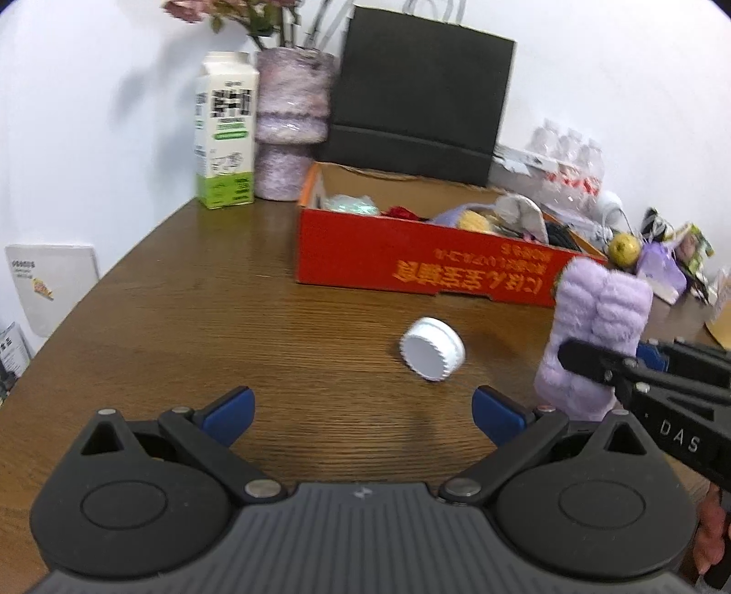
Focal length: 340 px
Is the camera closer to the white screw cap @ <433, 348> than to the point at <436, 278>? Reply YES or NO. YES
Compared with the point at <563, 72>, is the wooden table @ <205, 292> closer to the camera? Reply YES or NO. YES
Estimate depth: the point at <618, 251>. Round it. 51 cm
